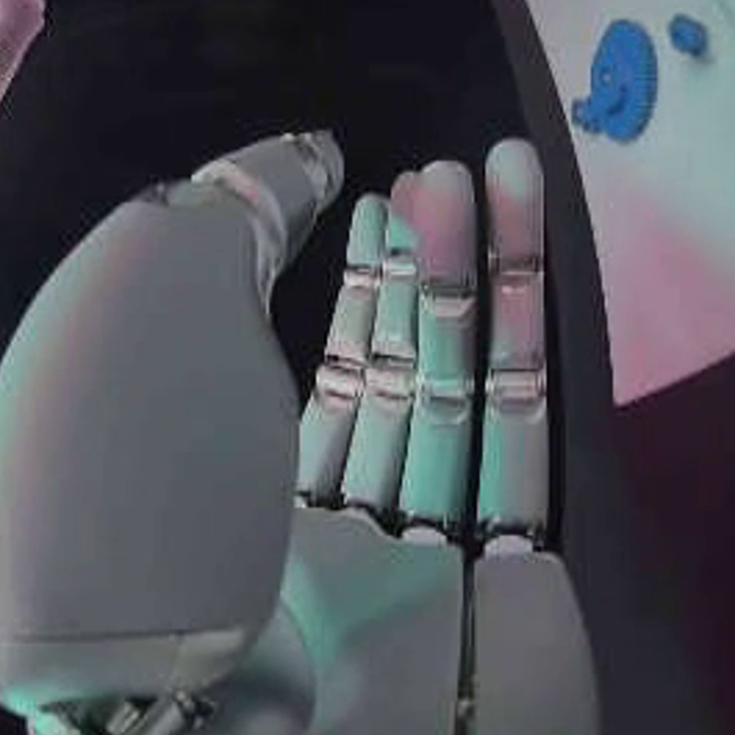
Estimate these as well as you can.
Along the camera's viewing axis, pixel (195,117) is 73.2 centimetres out.
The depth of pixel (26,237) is 69.9 centimetres.
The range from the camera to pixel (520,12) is 35.6 centimetres.
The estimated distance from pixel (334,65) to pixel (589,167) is 67.1 centimetres.
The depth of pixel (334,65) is 73.1 centimetres.
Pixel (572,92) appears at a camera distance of 27.6 centimetres.
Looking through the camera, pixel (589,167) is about 26.8 centimetres away.
